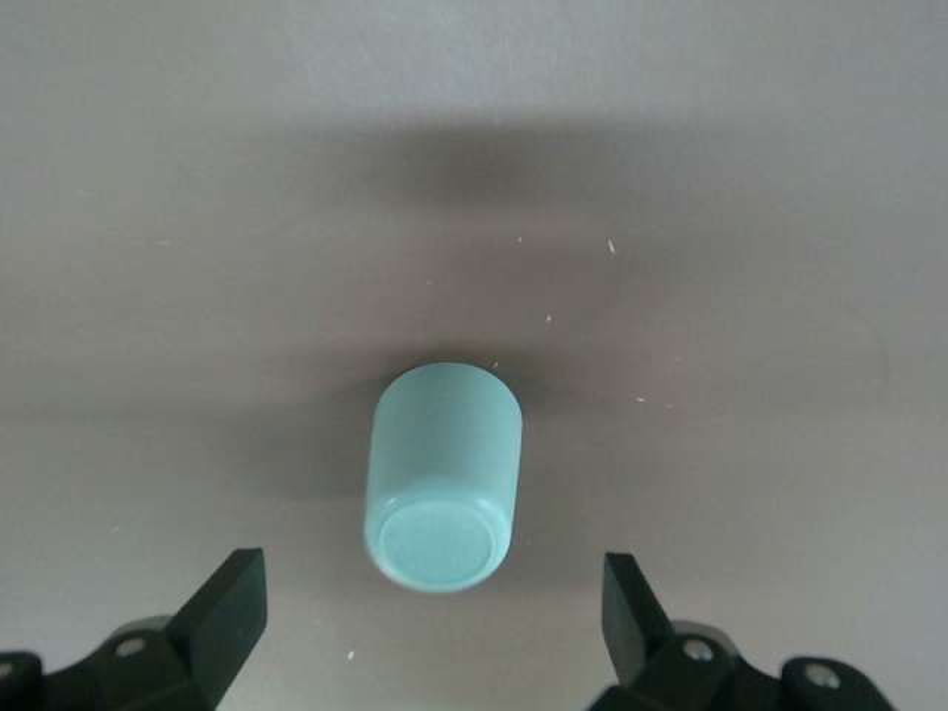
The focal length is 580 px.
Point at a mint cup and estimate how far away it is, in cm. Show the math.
Location: (449, 421)
Endpoints: (433, 591), (452, 363)
Apparent size = √((452 - 433)² + (591 - 363)²) = 229 px
Actual size ≈ 10.2 cm
Distance from the camera = focal length × actual size / apparent size = 580 × 10.2 / 229 = 25.8 cm
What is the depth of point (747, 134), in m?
0.23
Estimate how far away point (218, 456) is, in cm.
30.1
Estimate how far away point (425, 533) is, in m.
0.21
